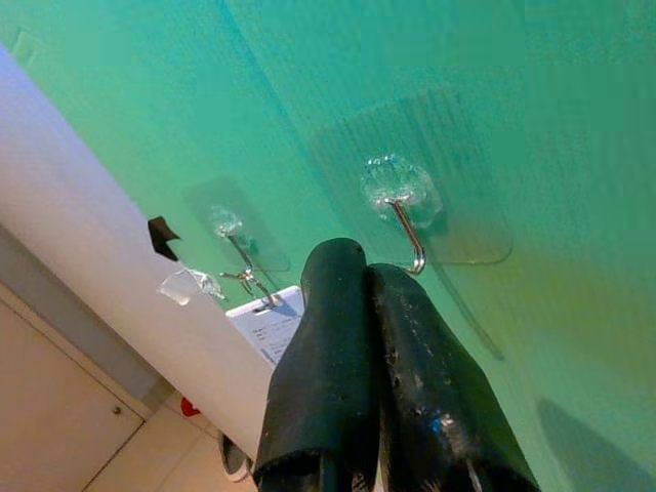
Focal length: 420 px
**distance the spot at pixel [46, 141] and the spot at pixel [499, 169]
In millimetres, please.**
308 millimetres

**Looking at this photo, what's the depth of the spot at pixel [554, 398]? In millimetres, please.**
155 millimetres

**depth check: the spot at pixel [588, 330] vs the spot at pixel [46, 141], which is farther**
The spot at pixel [46, 141]

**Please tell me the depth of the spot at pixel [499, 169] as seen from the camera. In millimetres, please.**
103 millimetres

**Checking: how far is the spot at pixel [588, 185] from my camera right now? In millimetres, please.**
94 millimetres

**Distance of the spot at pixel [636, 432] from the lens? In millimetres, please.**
142 millimetres

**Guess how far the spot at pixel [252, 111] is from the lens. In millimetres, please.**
139 millimetres

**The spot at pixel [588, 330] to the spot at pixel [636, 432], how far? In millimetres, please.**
52 millimetres

